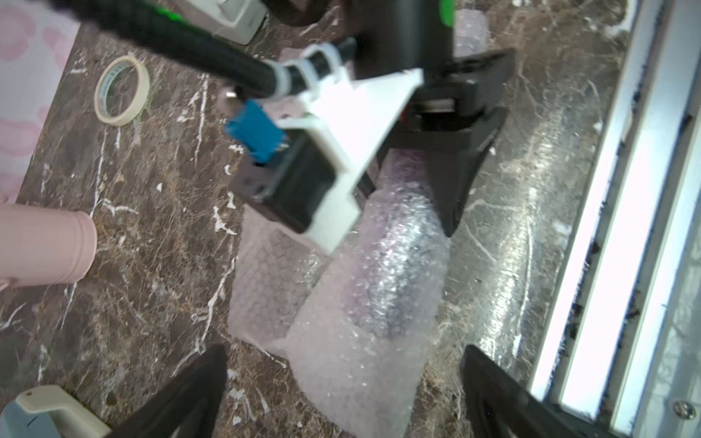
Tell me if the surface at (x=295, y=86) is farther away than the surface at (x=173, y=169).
Nope.
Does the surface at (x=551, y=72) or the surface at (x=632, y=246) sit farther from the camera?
The surface at (x=551, y=72).
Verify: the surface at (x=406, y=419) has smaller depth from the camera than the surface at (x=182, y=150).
Yep.
